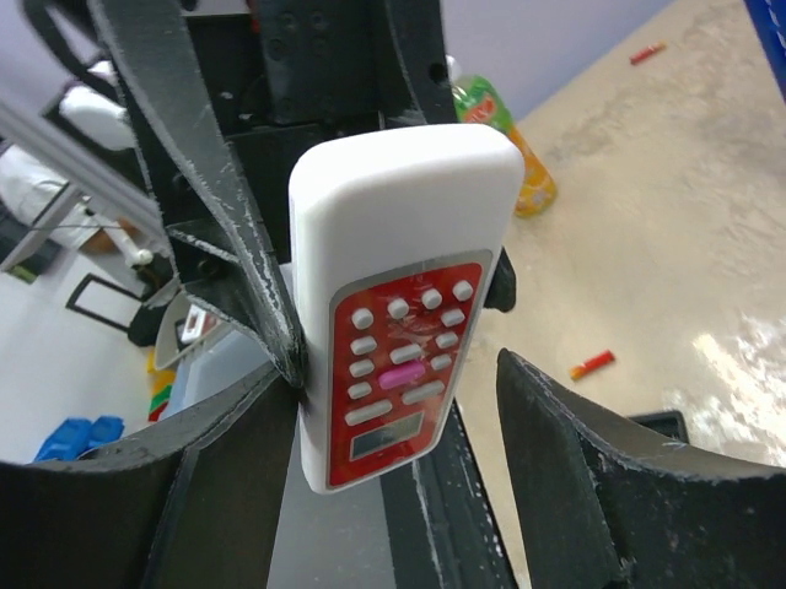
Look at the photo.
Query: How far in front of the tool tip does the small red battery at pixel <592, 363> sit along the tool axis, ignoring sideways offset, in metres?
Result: 0.160 metres
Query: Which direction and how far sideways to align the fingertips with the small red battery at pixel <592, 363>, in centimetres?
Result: right: 17.7 centimetres
